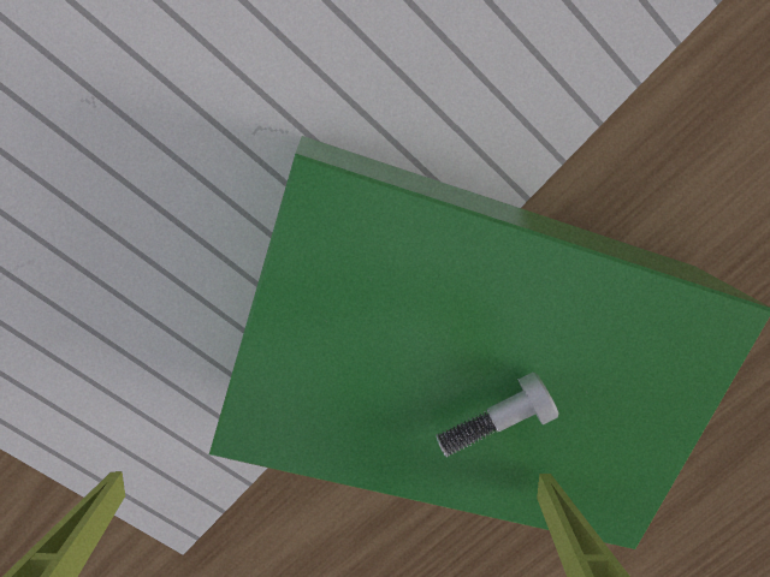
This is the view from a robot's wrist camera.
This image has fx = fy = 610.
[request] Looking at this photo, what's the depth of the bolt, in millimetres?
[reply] 137 millimetres
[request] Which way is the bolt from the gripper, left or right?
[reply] right
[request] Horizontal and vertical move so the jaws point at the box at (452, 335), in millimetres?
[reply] 29 millimetres right / 40 millimetres up
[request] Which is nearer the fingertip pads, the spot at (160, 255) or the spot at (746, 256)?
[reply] the spot at (160, 255)
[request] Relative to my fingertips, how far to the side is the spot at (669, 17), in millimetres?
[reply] 85 millimetres right
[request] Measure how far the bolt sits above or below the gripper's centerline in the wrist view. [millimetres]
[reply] 24 millimetres up
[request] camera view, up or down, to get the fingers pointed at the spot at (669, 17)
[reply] up
